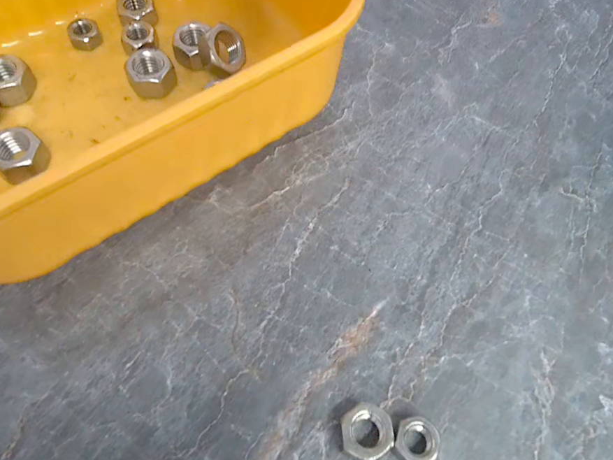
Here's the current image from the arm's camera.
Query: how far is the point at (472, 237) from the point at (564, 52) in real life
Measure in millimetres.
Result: 164 millimeters.
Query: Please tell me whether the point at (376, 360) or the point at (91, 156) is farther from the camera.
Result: The point at (376, 360).
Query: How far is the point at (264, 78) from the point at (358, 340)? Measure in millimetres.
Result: 118 millimeters.
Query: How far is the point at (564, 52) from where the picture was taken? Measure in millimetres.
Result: 326 millimeters.
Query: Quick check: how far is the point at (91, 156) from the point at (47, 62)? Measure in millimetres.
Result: 144 millimeters.
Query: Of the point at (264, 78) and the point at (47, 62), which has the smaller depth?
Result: The point at (264, 78).
